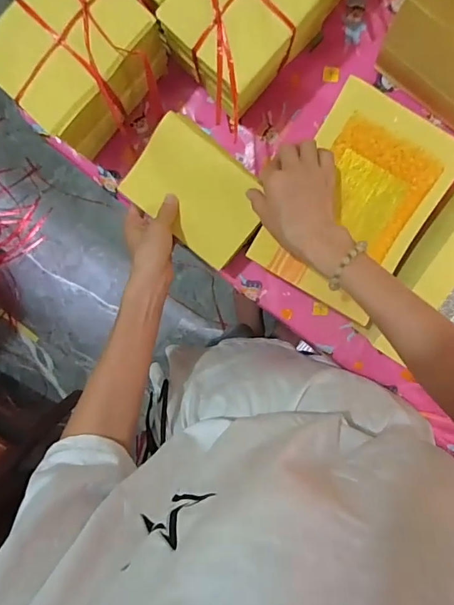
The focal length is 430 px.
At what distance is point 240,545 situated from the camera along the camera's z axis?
0.230 metres

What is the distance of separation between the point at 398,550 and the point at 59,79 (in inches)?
19.86

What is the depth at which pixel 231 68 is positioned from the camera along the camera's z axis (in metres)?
0.452

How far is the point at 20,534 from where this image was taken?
288 millimetres

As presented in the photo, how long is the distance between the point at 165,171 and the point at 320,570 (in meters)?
0.443

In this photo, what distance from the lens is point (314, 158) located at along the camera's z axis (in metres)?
0.449

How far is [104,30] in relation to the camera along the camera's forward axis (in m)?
0.444

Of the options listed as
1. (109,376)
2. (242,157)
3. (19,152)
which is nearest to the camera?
(109,376)

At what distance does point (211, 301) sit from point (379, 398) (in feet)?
3.036

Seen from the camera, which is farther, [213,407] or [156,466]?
[213,407]

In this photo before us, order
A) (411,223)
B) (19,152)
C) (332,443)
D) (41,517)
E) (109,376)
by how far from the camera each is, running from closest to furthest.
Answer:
(41,517), (332,443), (109,376), (411,223), (19,152)

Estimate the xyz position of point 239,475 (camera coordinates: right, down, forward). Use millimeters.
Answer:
(9, 123, 304)

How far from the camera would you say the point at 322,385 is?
477 millimetres

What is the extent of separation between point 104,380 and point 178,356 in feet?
0.619

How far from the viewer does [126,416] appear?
1.406 feet

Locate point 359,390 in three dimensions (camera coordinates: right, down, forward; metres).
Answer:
(0.152, 0.100, 0.487)

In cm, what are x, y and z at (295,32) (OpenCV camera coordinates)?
(7.2, -28.4, 45.4)

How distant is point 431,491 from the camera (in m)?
0.267

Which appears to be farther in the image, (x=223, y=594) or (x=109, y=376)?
(x=109, y=376)

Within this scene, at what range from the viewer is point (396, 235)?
1.643 ft

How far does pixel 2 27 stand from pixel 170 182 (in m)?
0.222

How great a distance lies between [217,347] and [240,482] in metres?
0.332

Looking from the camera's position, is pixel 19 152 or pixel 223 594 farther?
pixel 19 152
